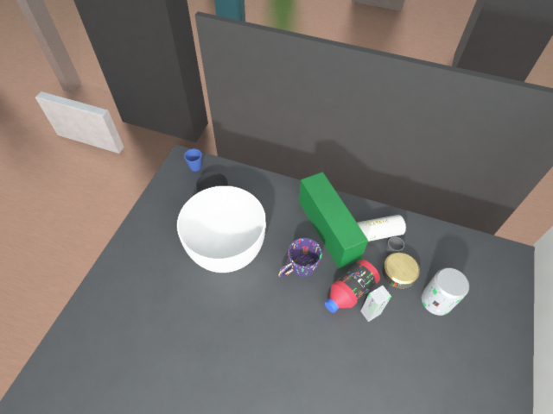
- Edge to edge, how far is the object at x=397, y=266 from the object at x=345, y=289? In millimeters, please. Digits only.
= 27
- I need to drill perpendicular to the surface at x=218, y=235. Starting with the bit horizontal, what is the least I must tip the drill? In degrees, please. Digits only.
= 90
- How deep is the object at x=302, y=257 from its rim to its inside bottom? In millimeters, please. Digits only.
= 64
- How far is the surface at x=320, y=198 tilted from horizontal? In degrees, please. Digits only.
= 1
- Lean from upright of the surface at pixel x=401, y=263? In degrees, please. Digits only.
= 90
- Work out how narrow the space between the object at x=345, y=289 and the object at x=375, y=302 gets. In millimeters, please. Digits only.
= 16
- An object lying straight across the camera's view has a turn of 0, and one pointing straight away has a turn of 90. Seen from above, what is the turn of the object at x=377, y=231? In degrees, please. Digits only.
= 13
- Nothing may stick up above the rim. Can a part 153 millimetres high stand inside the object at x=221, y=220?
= no
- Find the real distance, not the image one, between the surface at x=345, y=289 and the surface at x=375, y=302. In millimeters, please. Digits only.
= 80
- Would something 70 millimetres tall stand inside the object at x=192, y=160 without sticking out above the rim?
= no
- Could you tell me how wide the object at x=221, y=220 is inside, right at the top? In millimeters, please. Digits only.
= 209
